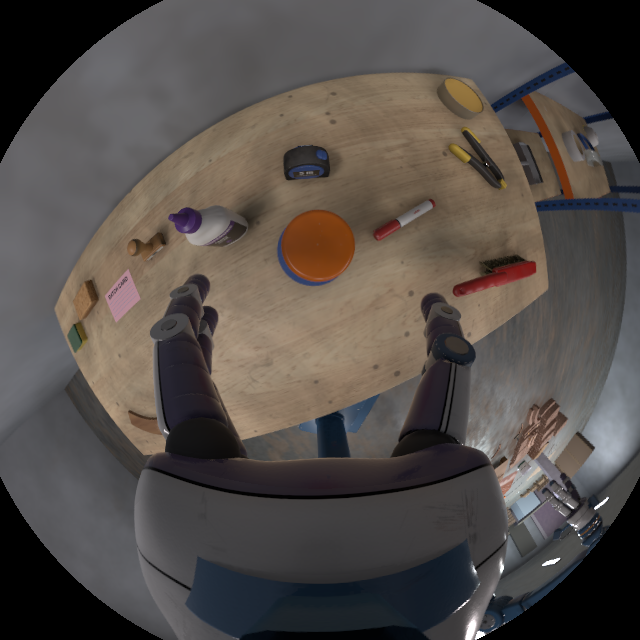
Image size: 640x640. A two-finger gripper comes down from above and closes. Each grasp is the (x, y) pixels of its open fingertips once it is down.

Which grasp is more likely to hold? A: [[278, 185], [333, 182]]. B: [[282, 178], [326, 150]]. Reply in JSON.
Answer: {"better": "B", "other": "misses"}

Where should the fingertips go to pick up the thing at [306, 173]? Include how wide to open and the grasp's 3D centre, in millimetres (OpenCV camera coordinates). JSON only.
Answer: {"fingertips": [[279, 163], [333, 162]], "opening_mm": 82, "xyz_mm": [-21, -238, 263]}

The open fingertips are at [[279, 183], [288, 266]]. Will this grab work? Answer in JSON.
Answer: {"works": false, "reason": "finger_hits_object"}

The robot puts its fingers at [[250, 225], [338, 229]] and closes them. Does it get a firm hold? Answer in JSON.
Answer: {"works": false, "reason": "finger_hits_object"}

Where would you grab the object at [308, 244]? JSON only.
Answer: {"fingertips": [[278, 229], [355, 266]]}

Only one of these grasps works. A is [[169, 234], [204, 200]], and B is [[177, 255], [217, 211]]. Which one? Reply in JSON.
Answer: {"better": "A", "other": "slips"}

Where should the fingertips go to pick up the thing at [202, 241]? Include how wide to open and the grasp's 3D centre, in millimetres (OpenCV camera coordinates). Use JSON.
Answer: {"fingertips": [[186, 245], [189, 197]], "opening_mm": 55, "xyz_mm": [-144, -108, 185]}

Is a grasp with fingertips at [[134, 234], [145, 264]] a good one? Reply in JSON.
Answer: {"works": true}

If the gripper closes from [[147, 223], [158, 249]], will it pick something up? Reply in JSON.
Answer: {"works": false, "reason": "misses"}

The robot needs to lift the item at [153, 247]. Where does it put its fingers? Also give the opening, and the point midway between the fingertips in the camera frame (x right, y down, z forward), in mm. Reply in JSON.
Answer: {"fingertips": [[134, 232], [148, 263]], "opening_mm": 72, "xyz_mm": [-320, -129, 274]}

